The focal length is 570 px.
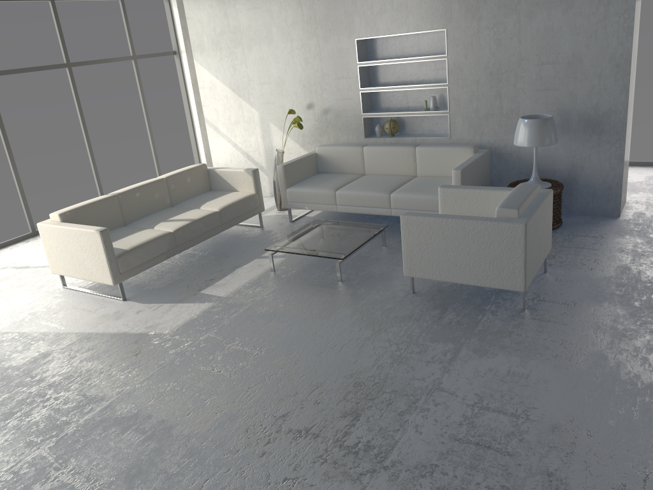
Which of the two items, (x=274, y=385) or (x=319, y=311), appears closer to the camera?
(x=274, y=385)

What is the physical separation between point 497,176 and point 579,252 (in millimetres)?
1302

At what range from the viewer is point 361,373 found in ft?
10.1

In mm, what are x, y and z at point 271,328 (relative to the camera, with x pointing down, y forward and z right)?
(543, 3664, -357)

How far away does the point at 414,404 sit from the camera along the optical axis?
2772 mm

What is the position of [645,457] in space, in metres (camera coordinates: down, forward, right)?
(0.86, 2.28, 1.29)

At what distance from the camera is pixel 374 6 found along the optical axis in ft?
17.5

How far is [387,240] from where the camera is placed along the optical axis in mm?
4948

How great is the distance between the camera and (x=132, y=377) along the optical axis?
3.29 meters

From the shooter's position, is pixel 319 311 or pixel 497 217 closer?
pixel 497 217

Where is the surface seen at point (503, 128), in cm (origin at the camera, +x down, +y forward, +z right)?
(-105, 512, 160)

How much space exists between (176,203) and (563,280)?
354 cm

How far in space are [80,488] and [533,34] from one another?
4.57 meters

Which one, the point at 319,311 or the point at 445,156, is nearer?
the point at 319,311

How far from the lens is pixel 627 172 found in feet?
16.6

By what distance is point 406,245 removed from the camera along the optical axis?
372 centimetres

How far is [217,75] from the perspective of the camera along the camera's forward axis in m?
6.63

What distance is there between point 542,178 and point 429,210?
1.05 meters

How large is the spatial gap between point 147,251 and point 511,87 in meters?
3.39

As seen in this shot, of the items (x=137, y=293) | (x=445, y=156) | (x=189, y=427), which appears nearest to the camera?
(x=189, y=427)

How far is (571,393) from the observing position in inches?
107

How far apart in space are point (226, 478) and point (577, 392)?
5.55 feet

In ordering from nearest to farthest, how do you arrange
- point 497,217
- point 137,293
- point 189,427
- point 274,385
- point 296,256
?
point 189,427 < point 274,385 < point 497,217 < point 137,293 < point 296,256
